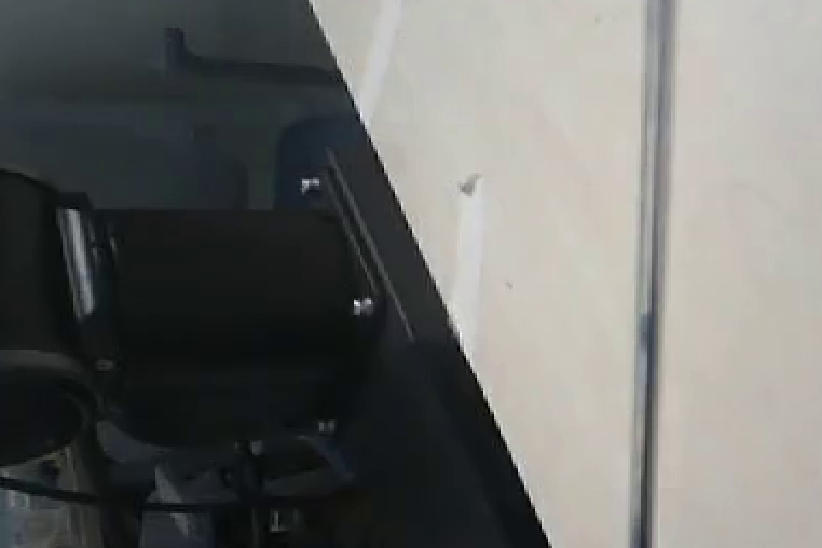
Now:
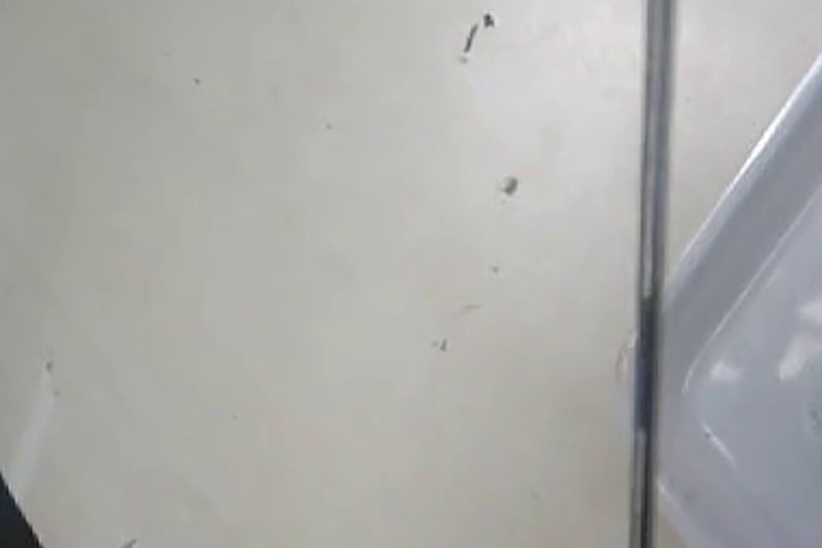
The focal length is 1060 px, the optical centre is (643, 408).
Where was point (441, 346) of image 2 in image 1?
out of view
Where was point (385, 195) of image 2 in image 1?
out of view
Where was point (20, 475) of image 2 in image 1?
[369, 95]
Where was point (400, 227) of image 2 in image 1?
out of view
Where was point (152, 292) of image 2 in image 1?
out of view
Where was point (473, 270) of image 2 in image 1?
out of view
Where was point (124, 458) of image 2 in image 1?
[471, 76]
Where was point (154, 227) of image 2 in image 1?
out of view
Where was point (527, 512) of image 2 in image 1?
out of view
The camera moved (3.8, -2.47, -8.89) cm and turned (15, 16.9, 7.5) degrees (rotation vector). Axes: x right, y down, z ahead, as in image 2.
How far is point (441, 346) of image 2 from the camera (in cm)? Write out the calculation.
Match in image 1: out of view, so can't triangulate
Depth ≈ 32.4 cm
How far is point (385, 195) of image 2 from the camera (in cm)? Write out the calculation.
Match in image 1: out of view, so can't triangulate
Depth ≈ 34.3 cm
